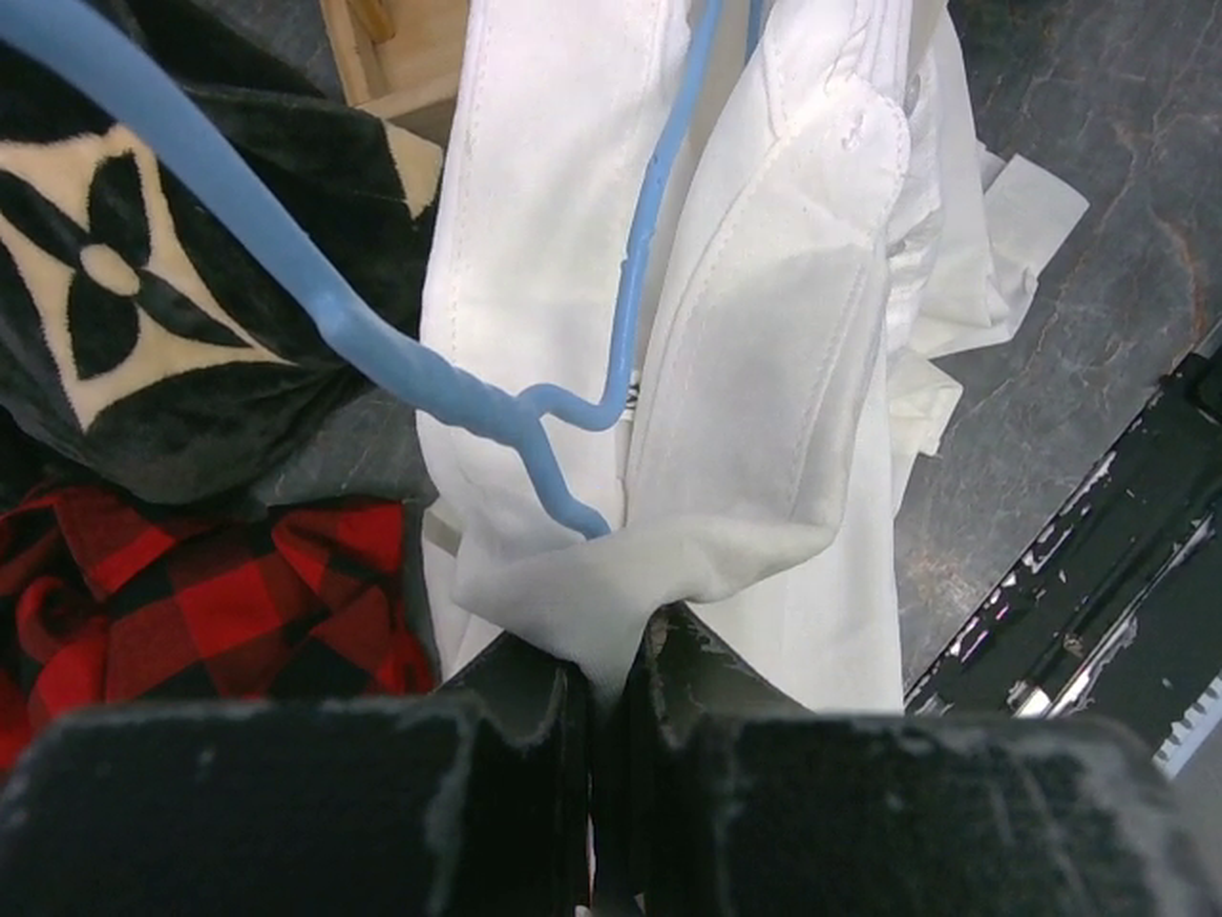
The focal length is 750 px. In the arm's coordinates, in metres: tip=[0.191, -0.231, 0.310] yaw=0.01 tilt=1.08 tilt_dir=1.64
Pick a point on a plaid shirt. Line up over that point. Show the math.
Plaid shirt: pixel (128, 602)
Spot straight below the gripper: (674, 588)
Error right in the image ≈ -0.267 m
Error up in the image ≈ -0.008 m
Image right, in the arm's axes = (cos(yaw), sin(yaw)) = (cos(0.01), sin(0.01)) = (1.000, 0.010)
Image up, in the arm's axes = (-sin(yaw), cos(yaw)) = (-0.010, 1.000)
Move = error right · image right + error up · image up = -0.267 · (1.000, 0.010) + (-0.008) · (-0.010, 1.000) = (-0.267, -0.011) m
Goal = tip + move = (0.191, -0.231) + (-0.267, -0.011) = (-0.076, -0.242) m
Length of the move = √((-0.267)² + (-0.011)²) = 0.267 m
Lined up already (within 0.02 m)? 0.267 ≥ 0.02, so no
